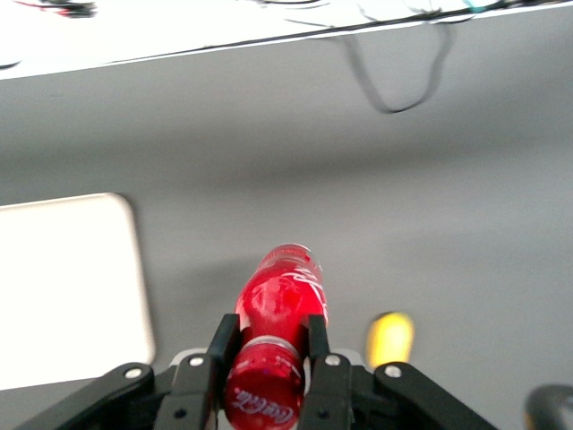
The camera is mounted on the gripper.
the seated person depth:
No seated person in this image.
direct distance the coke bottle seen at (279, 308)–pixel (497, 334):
0.484 meters.
